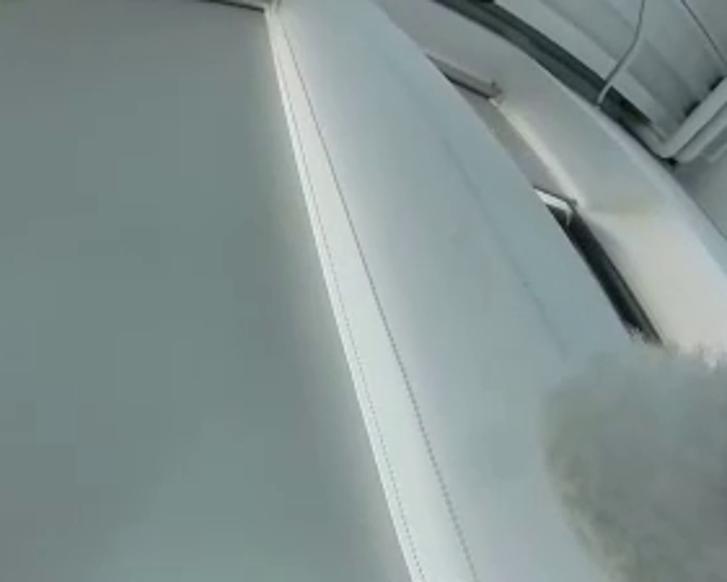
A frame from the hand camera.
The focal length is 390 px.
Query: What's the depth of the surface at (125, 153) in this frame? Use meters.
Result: 0.475
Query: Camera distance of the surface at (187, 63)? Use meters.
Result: 0.692
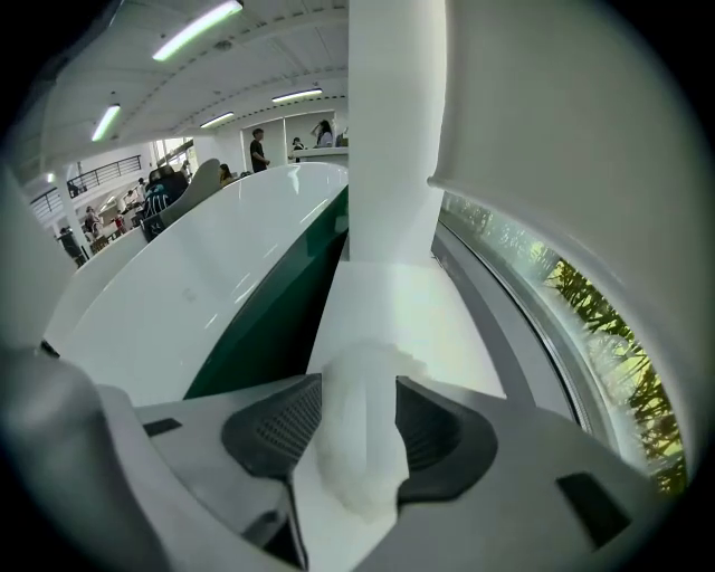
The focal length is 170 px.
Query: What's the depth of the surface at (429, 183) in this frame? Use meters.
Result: 0.258
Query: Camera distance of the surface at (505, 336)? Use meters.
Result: 0.179
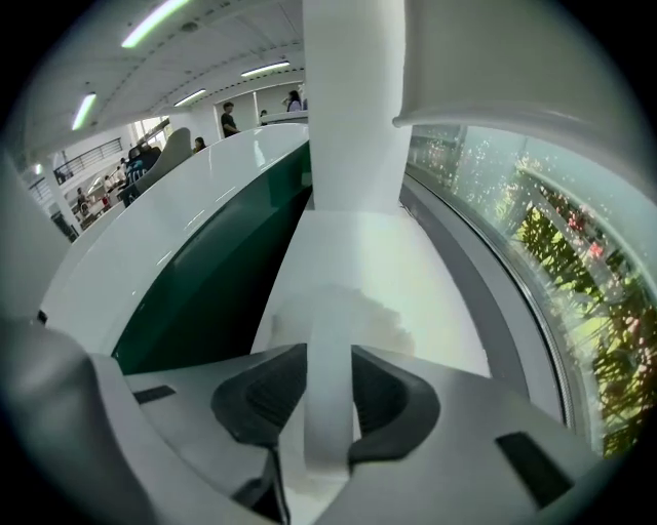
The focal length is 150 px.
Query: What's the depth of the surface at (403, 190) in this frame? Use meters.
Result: 0.373
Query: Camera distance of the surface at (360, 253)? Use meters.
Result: 0.240
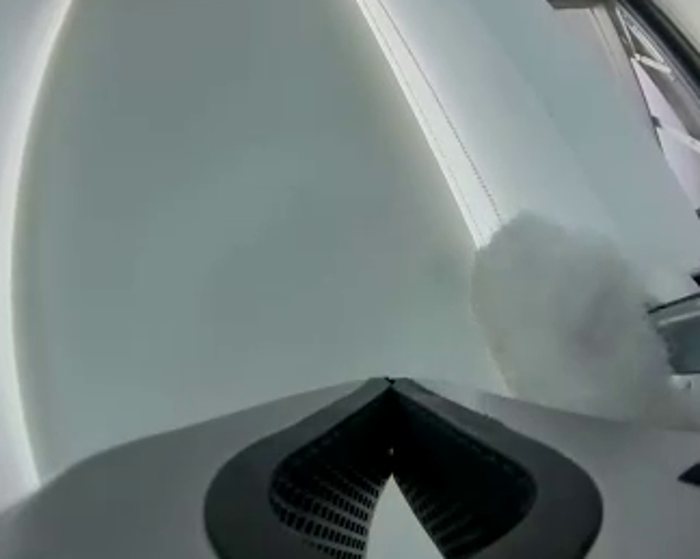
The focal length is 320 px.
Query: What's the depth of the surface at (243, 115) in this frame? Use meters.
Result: 0.447
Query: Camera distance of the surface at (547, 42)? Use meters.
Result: 0.214
